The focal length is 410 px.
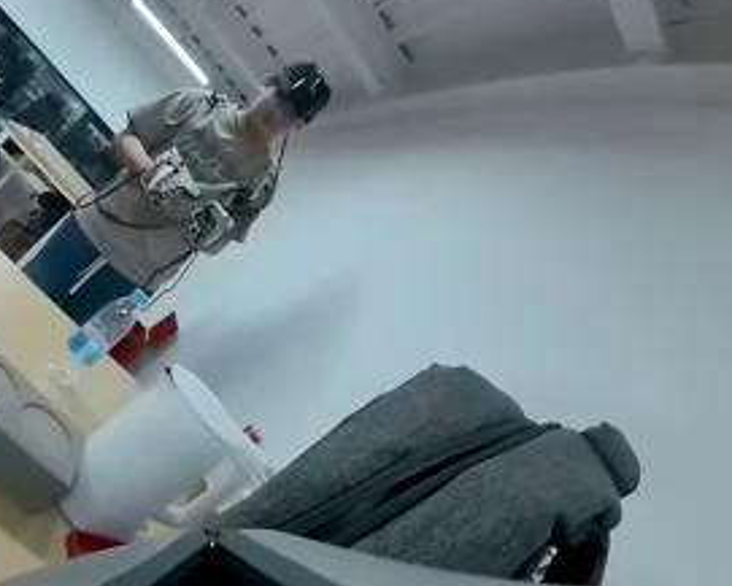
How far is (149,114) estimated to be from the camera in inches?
40.10

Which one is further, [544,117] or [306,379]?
[544,117]

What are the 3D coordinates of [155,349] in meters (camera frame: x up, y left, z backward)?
(-0.307, 1.112, -1.969)

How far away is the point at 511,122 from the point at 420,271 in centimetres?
96.7

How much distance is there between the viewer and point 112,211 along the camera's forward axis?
3.352 feet

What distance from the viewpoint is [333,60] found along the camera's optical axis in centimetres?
322.1

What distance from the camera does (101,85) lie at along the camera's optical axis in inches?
143.39

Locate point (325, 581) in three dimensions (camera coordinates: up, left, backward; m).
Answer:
(-0.060, 0.005, -0.075)

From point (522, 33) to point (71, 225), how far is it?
2336 millimetres

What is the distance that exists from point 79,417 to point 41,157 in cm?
243.5

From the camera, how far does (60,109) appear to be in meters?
3.30

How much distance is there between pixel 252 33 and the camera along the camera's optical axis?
140.91 inches

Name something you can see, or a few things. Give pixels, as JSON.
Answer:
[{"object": "bag", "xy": [438, 460]}]

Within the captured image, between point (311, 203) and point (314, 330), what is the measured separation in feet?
3.65

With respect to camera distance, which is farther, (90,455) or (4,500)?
(90,455)

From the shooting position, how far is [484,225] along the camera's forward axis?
151.3cm

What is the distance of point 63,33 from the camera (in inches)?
129.46

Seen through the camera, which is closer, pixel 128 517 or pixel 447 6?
pixel 128 517
